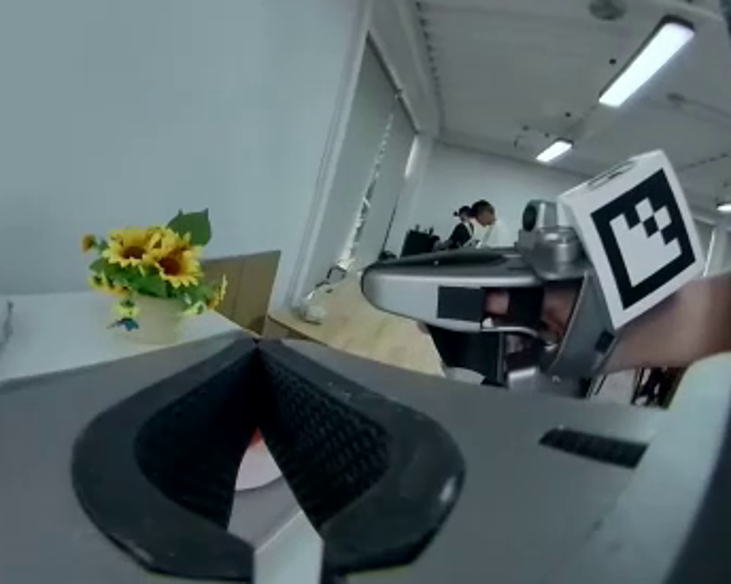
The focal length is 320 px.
**How far off is the spot at column 417, row 232 from whoever took this picture? [centimetres] Tell me briefly.**
Maybe 511 cm.

**How far off is the spot at column 232, row 185 from whoever took this picture? [centimetres] Tell me briefly.**
Maybe 95 cm.

**How far off is the spot at column 166, row 5 from whoever took this picture? [centimetres] Tell me briefly.**
Maybe 42 cm.

